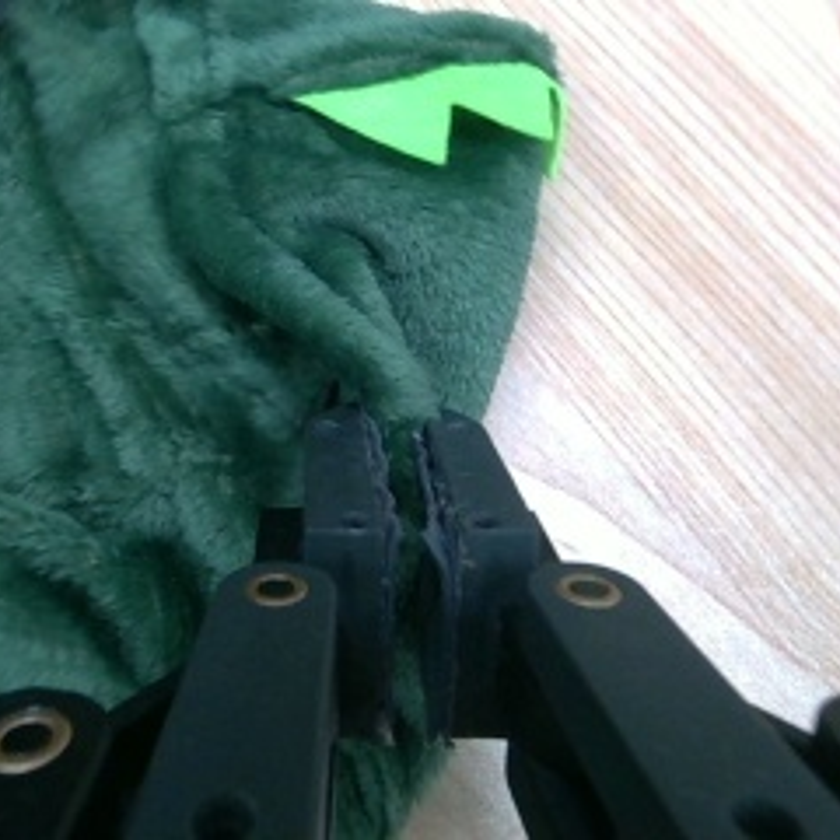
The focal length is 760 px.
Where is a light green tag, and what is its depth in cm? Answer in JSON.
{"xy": [393, 113], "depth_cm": 9.9}
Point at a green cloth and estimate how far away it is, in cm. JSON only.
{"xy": [127, 253], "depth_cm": 10.3}
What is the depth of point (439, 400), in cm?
9.8
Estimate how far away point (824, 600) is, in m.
0.12
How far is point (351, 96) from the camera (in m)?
0.10
